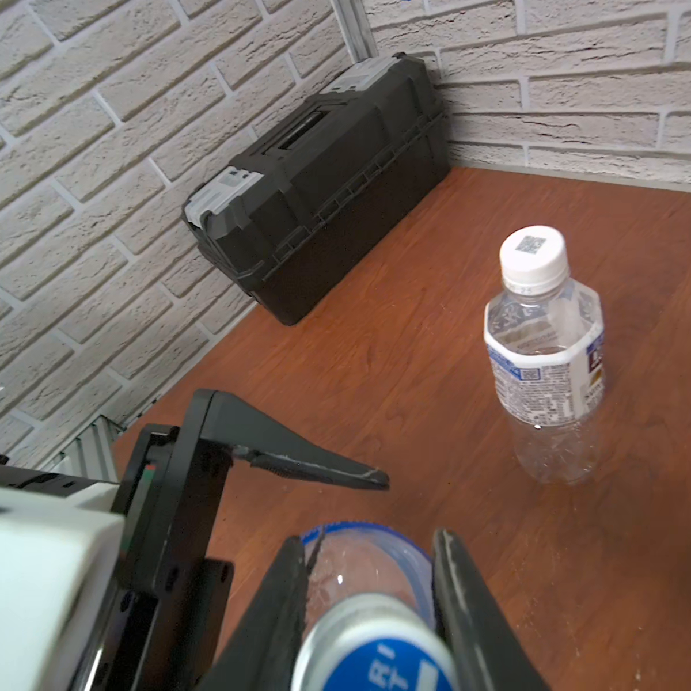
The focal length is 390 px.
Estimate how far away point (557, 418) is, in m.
0.24
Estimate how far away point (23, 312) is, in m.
0.53
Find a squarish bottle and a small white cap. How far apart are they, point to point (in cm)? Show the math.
Squarish bottle: at (543, 320), depth ≈ 19.7 cm
Small white cap: at (532, 250), depth ≈ 18.3 cm
Gap across the image ≈ 3.2 cm
Depth gap = 19.7 − 18.3 = 1.4 cm
Total distance = √(gap across the image² + depth gap²) = √(3.2² + 1.4²) = 3.5 cm
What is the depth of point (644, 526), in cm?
28.0
